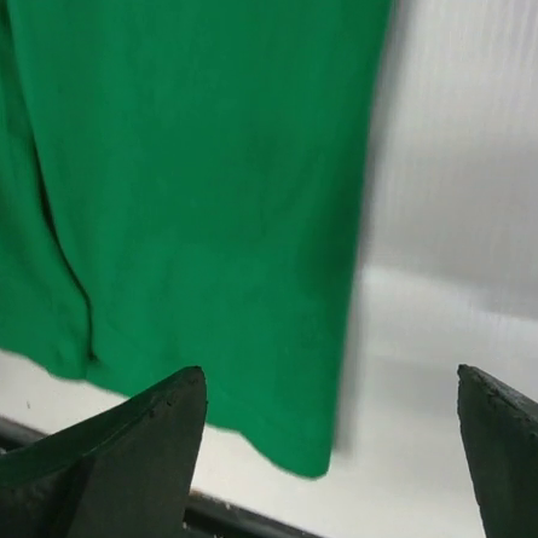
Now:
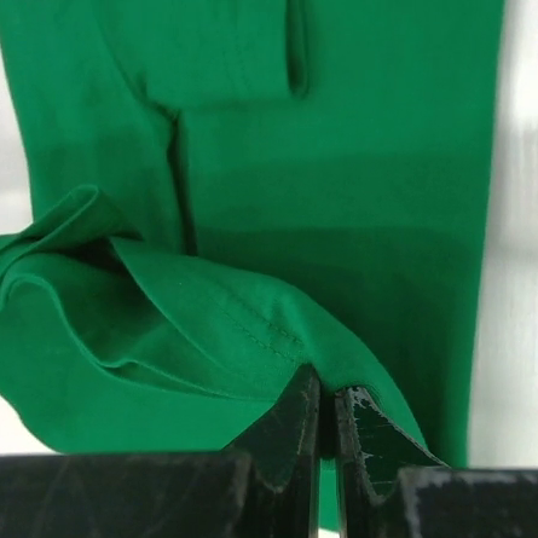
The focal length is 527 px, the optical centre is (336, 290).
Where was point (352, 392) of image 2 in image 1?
on the gripper
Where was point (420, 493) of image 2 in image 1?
on the gripper
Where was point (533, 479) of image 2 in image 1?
on the gripper
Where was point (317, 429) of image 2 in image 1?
on the gripper
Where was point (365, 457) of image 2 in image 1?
on the gripper
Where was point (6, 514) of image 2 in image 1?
on the gripper
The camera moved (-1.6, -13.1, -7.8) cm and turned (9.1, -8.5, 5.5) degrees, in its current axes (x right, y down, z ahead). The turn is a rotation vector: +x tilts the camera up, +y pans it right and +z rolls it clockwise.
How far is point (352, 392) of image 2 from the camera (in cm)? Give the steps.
Match in image 1: it moves with the camera, so can't triangulate
Depth ≈ 11.8 cm
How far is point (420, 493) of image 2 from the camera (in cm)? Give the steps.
Match in image 1: it moves with the camera, so can't triangulate
Depth ≈ 3.2 cm
